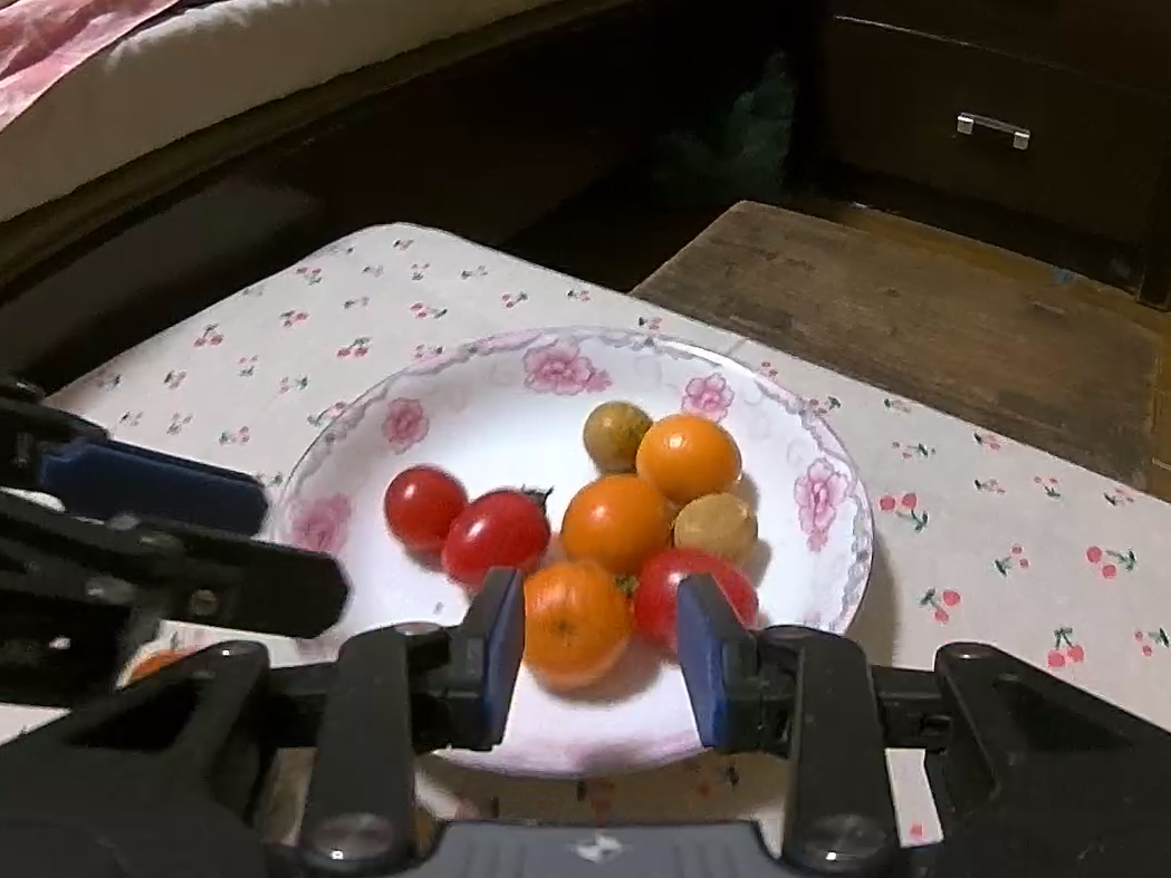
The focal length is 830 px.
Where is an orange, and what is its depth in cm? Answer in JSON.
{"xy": [616, 521], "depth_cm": 24.1}
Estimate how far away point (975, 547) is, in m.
0.26
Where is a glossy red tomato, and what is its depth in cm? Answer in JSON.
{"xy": [505, 527], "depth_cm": 24.5}
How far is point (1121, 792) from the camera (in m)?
0.05
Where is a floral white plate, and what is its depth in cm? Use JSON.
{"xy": [498, 411], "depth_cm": 30.9}
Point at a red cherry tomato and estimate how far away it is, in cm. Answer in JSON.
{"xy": [423, 497], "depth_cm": 25.6}
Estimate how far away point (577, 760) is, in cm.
18.3
